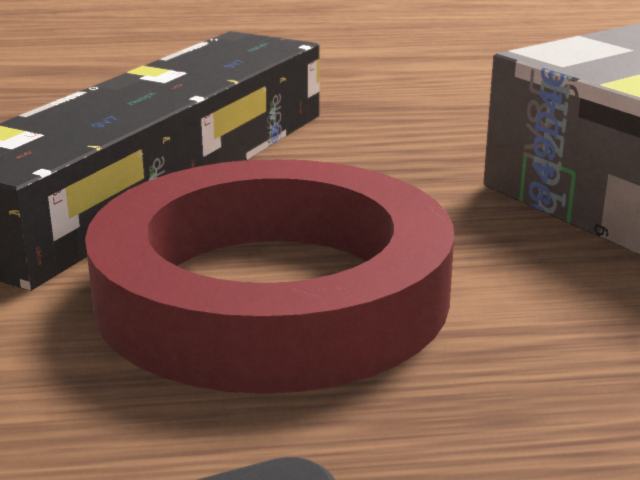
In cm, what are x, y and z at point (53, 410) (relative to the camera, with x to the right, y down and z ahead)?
(-7.0, 4.5, 26.1)

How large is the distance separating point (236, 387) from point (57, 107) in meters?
0.16

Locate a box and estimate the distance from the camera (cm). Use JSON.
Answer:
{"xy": [142, 139], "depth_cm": 35.4}

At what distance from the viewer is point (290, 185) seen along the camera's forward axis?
1.124 feet

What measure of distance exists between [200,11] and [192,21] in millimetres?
29

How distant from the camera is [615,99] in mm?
333

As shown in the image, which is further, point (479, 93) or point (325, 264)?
point (479, 93)

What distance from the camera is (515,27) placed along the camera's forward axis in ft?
2.08

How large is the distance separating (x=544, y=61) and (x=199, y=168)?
0.13 meters

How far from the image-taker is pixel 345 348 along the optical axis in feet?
0.88

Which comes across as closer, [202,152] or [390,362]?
[390,362]

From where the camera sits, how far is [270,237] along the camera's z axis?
35.2cm

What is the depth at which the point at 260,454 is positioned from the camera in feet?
0.80

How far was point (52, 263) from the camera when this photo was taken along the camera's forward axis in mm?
324

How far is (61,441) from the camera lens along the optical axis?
24.9 cm

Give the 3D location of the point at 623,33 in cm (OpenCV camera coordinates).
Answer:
(12.3, -8.3, 40.2)

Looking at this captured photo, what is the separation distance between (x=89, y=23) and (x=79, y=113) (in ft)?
0.98

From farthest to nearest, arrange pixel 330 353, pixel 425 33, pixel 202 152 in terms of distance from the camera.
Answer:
pixel 425 33 > pixel 202 152 > pixel 330 353
